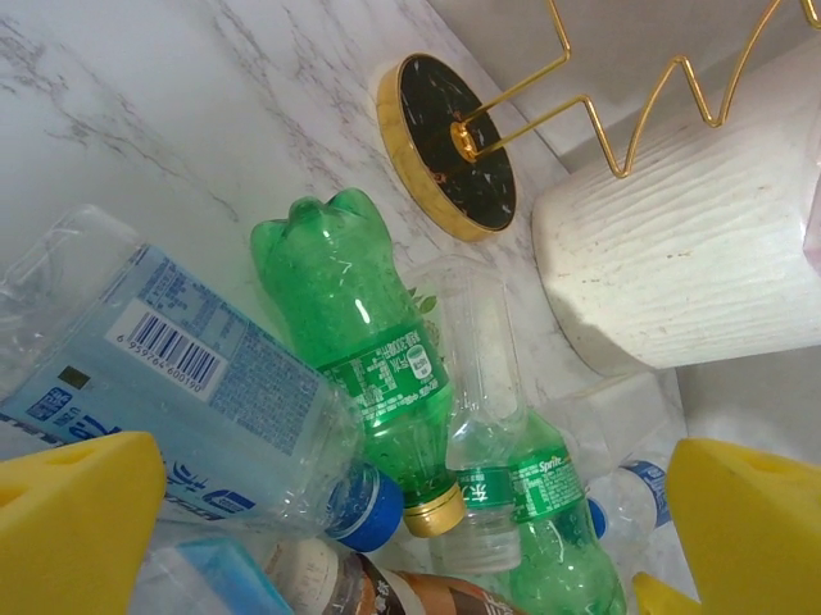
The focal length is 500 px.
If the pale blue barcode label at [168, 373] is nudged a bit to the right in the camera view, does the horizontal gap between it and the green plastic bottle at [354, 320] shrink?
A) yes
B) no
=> A
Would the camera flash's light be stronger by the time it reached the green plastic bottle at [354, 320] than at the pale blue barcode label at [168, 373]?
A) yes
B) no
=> B
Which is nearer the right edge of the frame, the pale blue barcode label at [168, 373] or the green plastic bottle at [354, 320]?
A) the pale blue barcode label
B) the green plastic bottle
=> B
